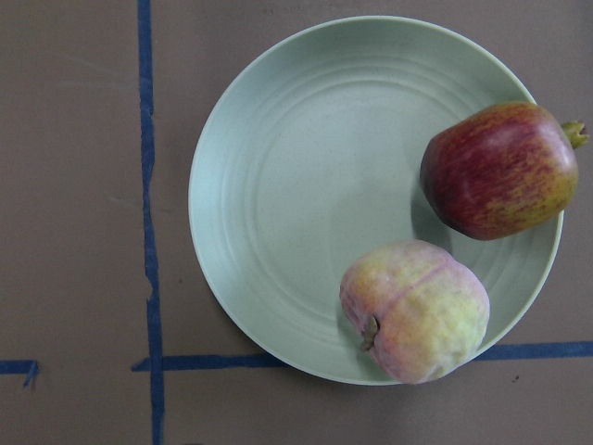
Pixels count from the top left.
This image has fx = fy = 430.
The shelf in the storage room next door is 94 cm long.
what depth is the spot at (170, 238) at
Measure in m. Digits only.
0.31
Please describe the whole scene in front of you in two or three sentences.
A pale green round plate sits on a brown surface marked with strips of blue tape. On the right side of the plate are two fruits: a dark red one that looks like a pomegranate, and a pale yellow and pink one with a crease. The rest of the plate is empty.
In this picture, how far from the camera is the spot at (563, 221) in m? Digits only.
0.28
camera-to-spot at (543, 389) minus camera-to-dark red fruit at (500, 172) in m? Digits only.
0.07
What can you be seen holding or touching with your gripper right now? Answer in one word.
Nothing
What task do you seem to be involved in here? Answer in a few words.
Possibly moving fruit on or off a plate
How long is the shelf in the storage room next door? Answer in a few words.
94 cm
